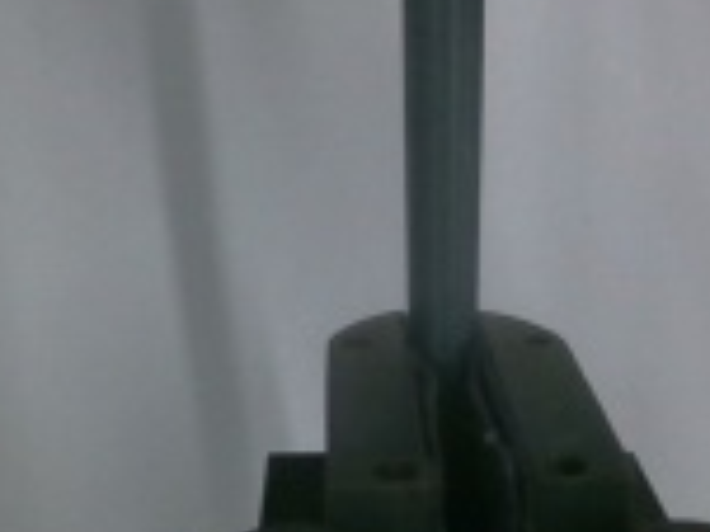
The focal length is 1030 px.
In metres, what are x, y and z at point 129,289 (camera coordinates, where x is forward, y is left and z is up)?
(0.162, 0.036, -0.004)

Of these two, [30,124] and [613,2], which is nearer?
[30,124]

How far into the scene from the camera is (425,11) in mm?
86

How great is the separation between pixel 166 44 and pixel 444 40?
98 mm

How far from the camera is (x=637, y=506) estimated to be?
7.5 centimetres

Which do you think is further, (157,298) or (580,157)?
(580,157)

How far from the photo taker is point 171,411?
0.157m

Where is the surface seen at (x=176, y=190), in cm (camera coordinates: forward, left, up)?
(16.8, 2.9, 1.2)

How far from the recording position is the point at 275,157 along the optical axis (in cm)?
17.2

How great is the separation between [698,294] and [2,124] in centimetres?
12.1

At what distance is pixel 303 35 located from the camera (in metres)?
0.179

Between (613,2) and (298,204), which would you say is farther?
(613,2)

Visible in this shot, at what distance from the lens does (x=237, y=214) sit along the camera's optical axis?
0.552 feet

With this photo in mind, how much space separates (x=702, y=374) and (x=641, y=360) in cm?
1.1

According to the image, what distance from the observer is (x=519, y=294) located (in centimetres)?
17.3

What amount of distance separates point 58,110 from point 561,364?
0.107 meters

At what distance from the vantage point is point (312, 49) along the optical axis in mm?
179

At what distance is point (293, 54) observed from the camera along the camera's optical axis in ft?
0.584

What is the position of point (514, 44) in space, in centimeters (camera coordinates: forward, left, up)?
(18.6, -2.9, 3.9)

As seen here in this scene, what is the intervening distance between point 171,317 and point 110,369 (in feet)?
0.041

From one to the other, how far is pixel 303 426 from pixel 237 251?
0.030m
